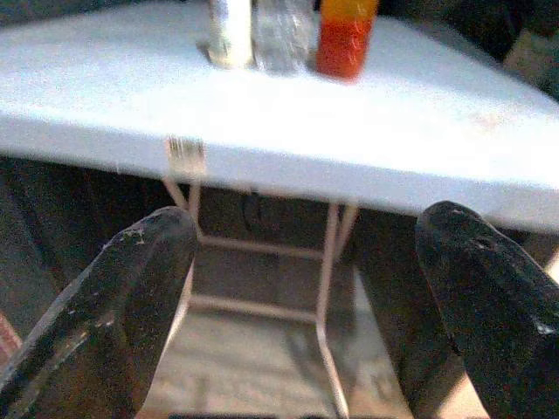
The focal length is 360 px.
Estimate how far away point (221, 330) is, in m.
0.948
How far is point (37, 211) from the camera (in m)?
0.575
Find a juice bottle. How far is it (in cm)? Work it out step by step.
Position in the image: (345, 39)
Endpoints: (319, 35), (368, 41)
Span in pixels = √((368 - 319)² + (41 - 35)²) = 49 px
Physical span ≈ 5.4 cm
Distance from the camera = focal length · physical span / span in pixels = 360 · 5.4 / 49 = 39.7 cm
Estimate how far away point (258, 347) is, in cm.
91.9
